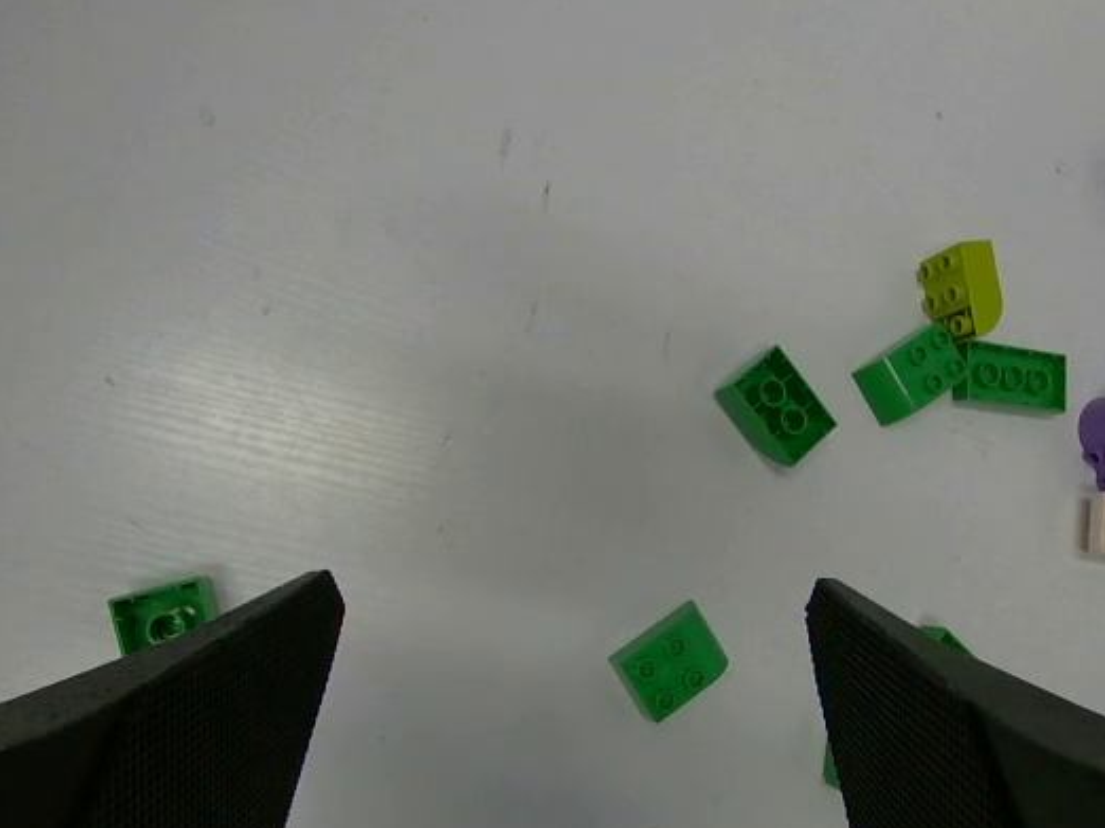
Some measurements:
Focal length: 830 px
What width must the gripper clear to close on the green brick at (669, 659)? No need to be exact.
About 45 millimeters.
How far into the scene is the green brick at (669, 659), counting from the camera? No need to be exact.
Depth: 356 millimeters.
